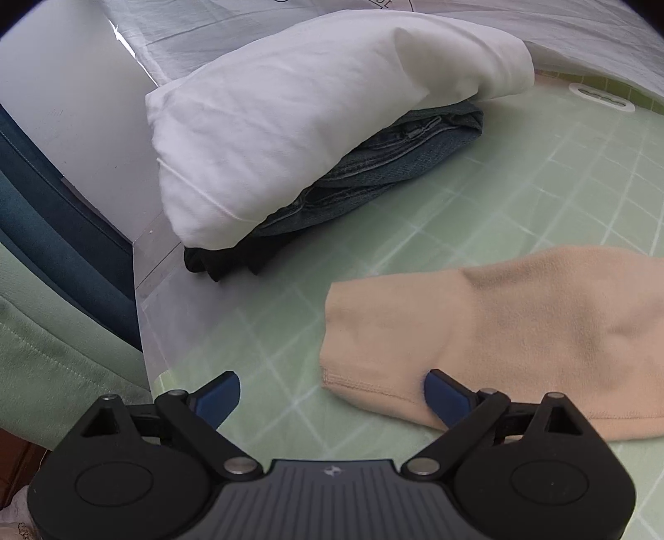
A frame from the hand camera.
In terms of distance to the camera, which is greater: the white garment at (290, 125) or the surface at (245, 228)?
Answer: the surface at (245, 228)
